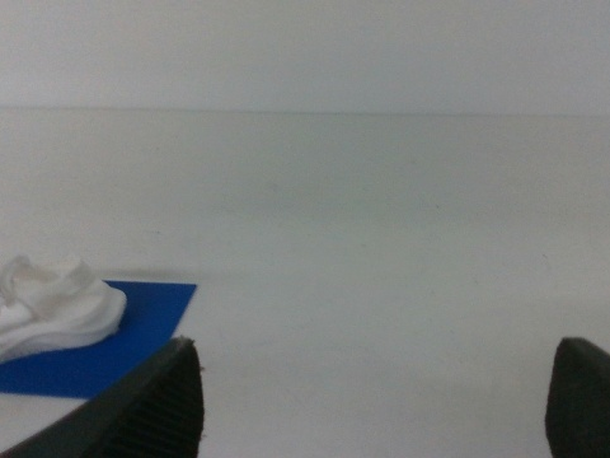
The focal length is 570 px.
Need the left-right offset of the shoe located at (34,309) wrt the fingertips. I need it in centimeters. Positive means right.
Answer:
-19.5
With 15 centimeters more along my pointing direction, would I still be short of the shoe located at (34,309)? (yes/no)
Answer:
Yes
